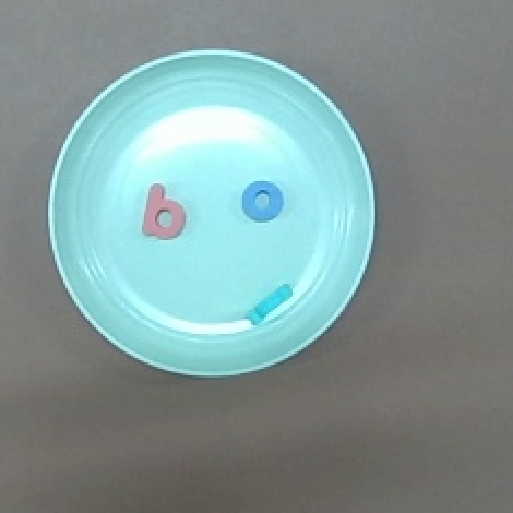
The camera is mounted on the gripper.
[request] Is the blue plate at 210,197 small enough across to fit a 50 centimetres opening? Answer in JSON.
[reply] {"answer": true}
